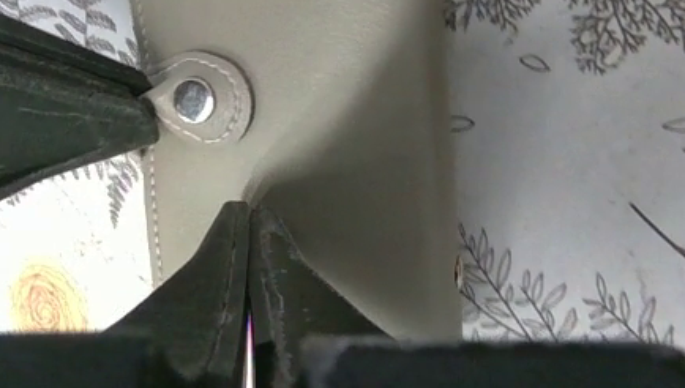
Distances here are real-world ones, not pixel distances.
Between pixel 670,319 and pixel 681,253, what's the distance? about 1.3 cm
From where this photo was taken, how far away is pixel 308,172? about 14.1 cm
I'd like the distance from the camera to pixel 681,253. about 13.4 cm
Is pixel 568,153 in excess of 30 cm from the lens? no
